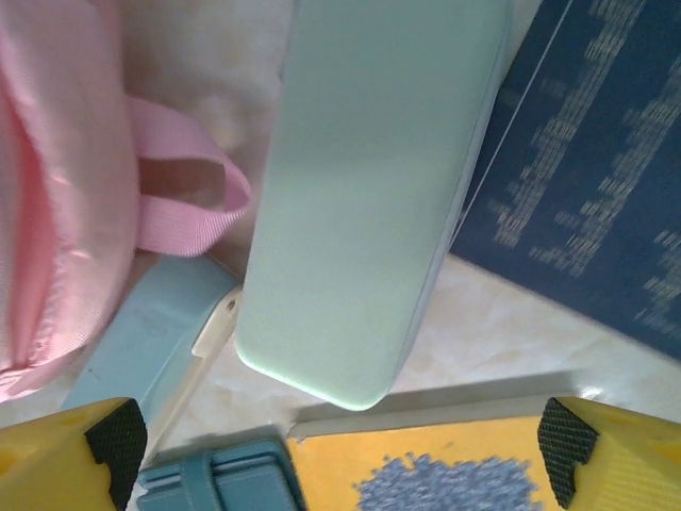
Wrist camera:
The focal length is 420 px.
distance from camera to the loose pink strap at (186, 208), in cm?
Answer: About 18.0 cm
Judging by depth only, is the spot at pixel (662, 322) nearer to the viewer than the spot at pixel (359, 37)? Write 1 for yes and 0 for no.
Answer: 0
Roughly how far is the spot at pixel (349, 172) from the spot at pixel (156, 44) in the actual scene, in cm?
Answer: About 13.4 cm
The spot at pixel (349, 172) or the spot at pixel (530, 390), which one's closer?
Answer: The spot at pixel (349, 172)
which is nearer, the spot at pixel (94, 454) or the spot at pixel (380, 459)
Answer: The spot at pixel (94, 454)
How far does the camera sit from the spot at pixel (156, 44), in cm?
Answer: About 20.7 cm
